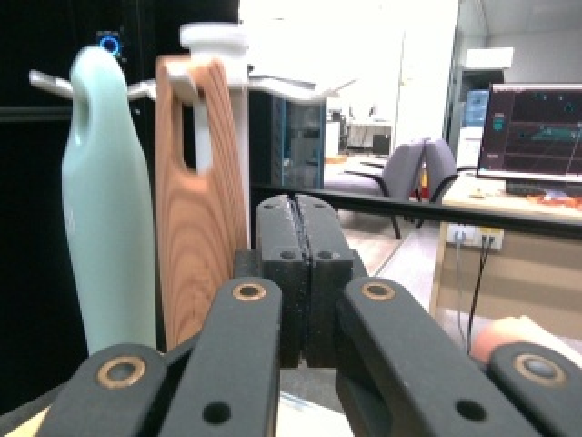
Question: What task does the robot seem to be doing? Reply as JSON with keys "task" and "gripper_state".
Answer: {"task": "probably picking or hanging utensils on a rack", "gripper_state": "closed"}

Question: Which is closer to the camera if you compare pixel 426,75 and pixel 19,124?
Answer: pixel 19,124

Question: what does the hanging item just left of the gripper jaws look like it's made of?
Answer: Wood, or wood-grain plastic

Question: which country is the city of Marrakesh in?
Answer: Morocco

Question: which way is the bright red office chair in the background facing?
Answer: The chairs there are grey-purple, not bright red.

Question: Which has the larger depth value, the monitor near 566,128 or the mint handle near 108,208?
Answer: monitor

